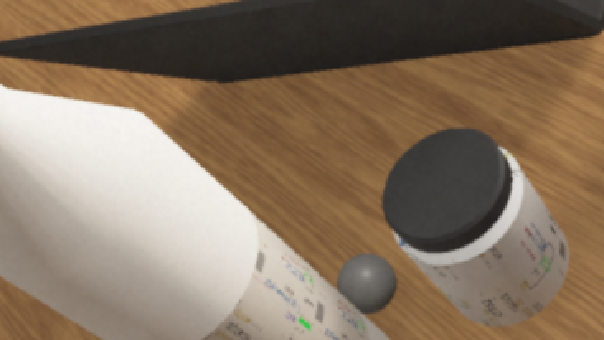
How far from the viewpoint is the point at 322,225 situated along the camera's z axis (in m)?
0.67

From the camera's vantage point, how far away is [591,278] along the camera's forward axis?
1.767 ft

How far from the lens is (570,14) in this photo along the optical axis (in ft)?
1.88

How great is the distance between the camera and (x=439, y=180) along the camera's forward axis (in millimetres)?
503

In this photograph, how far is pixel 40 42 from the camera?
2.045 ft

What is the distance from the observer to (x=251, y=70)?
0.76 meters
